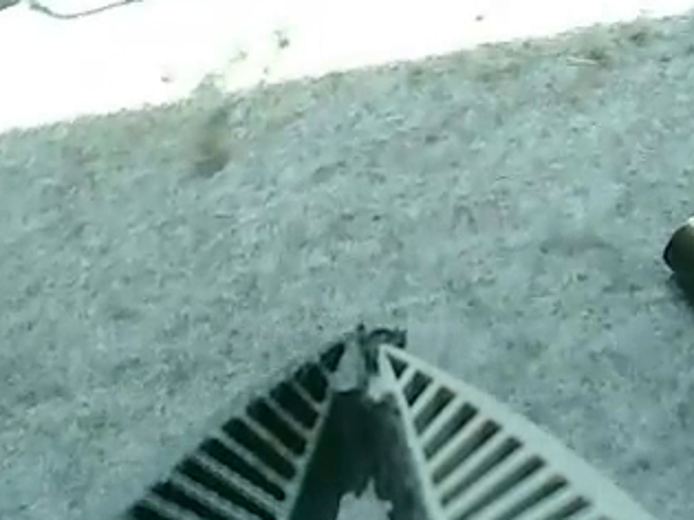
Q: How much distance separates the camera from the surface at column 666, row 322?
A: 23 cm.
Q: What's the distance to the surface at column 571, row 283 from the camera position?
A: 24 cm.
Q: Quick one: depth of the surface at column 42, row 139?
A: 33 cm.
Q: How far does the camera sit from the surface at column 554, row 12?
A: 30 cm.
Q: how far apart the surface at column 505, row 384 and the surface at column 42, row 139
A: 18 cm.
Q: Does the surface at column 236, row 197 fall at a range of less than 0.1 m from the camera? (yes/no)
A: No.
